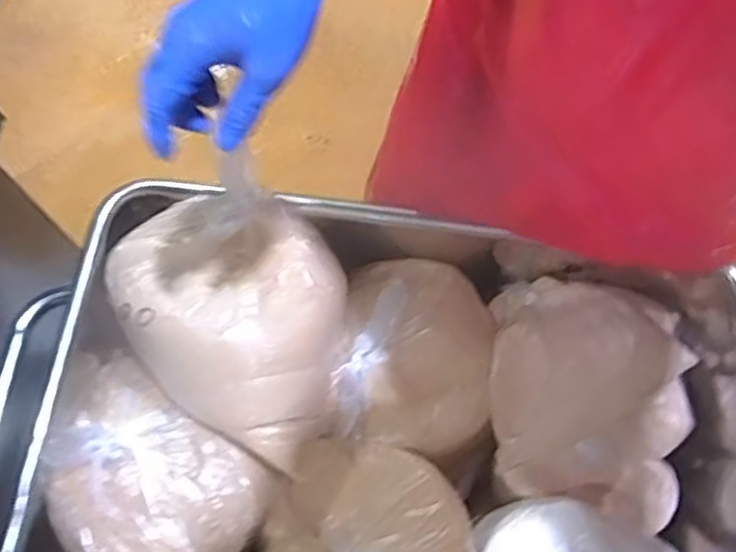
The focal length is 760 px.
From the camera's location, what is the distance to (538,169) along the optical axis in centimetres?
63.1

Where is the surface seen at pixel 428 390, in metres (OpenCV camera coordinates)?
(0.066, 0.124, 0.826)

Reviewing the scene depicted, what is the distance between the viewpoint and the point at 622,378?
0.830 meters

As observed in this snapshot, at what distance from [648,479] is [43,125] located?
1.414m

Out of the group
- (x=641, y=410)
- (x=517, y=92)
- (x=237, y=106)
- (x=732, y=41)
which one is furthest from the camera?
(x=641, y=410)

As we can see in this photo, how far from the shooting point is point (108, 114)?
1.678m

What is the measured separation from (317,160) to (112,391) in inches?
24.40

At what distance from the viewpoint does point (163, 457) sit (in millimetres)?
766

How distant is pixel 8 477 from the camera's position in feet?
2.587

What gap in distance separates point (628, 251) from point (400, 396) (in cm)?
28.6

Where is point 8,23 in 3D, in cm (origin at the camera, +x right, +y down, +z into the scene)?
(-82.4, -57.9, 176.4)

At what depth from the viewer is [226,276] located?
0.746 metres

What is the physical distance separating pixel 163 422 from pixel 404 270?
0.302 m

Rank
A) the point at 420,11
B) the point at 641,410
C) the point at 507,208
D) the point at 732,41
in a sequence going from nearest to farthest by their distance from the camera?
the point at 732,41
the point at 507,208
the point at 641,410
the point at 420,11

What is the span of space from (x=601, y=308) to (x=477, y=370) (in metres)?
0.150

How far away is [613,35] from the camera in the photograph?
1.474 feet

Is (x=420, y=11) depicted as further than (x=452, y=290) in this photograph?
Yes

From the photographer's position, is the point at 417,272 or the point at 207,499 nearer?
the point at 207,499

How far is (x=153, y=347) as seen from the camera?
73.0cm

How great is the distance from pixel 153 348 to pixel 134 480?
0.449 feet

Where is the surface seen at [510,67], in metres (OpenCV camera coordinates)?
(0.105, -0.153, 0.558)

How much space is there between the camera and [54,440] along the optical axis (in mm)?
734

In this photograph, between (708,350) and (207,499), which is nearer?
(207,499)
